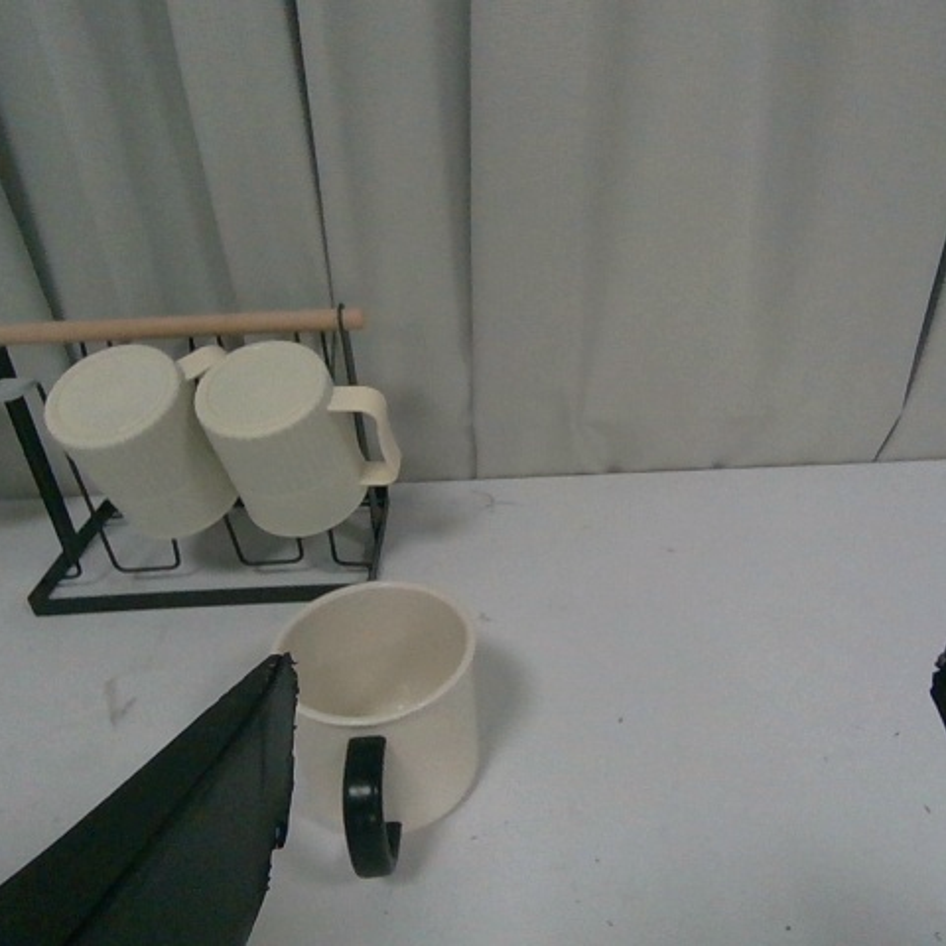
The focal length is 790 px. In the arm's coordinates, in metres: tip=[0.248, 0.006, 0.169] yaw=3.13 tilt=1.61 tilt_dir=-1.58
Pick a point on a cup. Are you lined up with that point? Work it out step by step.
Cup: at (383, 651)
Where the gripper would land if lowered vertically: below the image
Offset right in the image ≈ -0.090 m
Offset up in the image ≈ 0.255 m
Image right, in the arm's axes = (cos(yaw), sin(yaw)) = (cos(3.13), sin(3.13)) = (-1.000, 0.012)
Image up, in the arm's axes = (-sin(yaw), cos(yaw)) = (-0.012, -1.000)
Move = offset right · image right + offset up · image up = -0.090 · (-1.000, 0.012) + 0.255 · (-0.012, -1.000) = (0.087, -0.256) m
Target = tip + move = (0.248, 0.006) + (0.087, -0.256) = (0.335, -0.250) m
Length of the move = √(0.087² + (-0.256)²) = 0.270 m
Lined up (within 0.02 m)? 0.270 ≥ 0.02, so no
